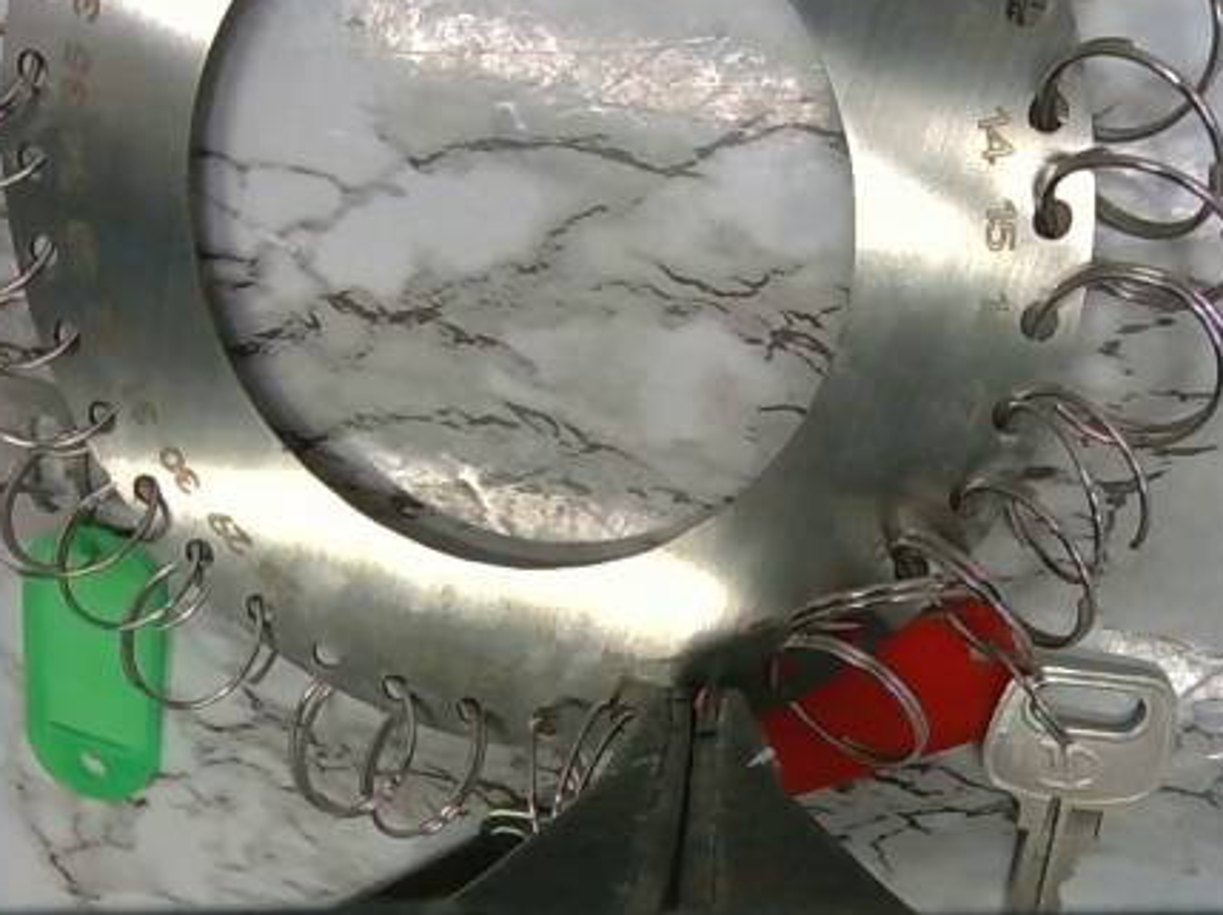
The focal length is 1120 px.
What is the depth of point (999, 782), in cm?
15.1
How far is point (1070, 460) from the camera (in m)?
0.137
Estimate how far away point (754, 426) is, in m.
0.145
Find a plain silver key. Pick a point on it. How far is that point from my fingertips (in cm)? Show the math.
Where the fingertips would meet: pixel (699, 716), depth ≈ 14.9 cm
Plain silver key: pixel (1116, 716), depth ≈ 14.7 cm
Forward = object depth - fingertip depth = 14.7 - 14.9 = -0.2 cm
Right of the fingertips ≈ 5.5 cm
Down from the fingertips ≈ 0.0 cm
Straight-line distance = √(forward² + right² + down²) = √((-0.2)² + 5.5² + 0.0²) = 5.5 cm
